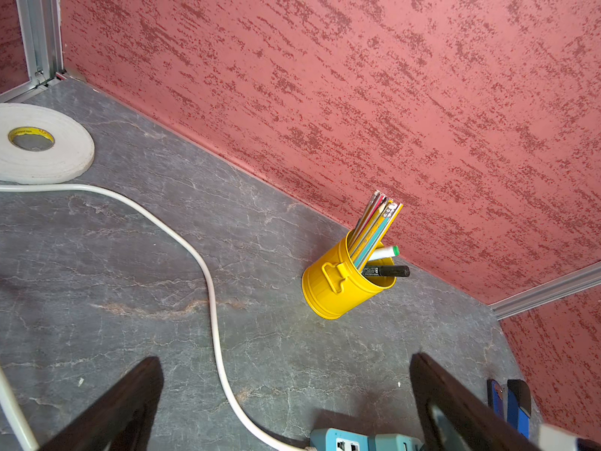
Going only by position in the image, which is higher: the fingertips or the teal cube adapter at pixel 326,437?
The fingertips are higher in the image.
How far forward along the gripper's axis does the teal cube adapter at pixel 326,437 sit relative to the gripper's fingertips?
Something like 3.4 in.
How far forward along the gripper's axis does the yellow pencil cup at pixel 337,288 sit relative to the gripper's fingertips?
Something like 8.6 in.
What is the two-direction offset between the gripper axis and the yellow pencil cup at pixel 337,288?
The gripper should go 2.9 in to the right and 6.0 in down.
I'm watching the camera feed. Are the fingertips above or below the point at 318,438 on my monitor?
In the photo, the fingertips are above the point at 318,438.
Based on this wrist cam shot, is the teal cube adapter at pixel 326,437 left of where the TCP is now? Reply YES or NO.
NO
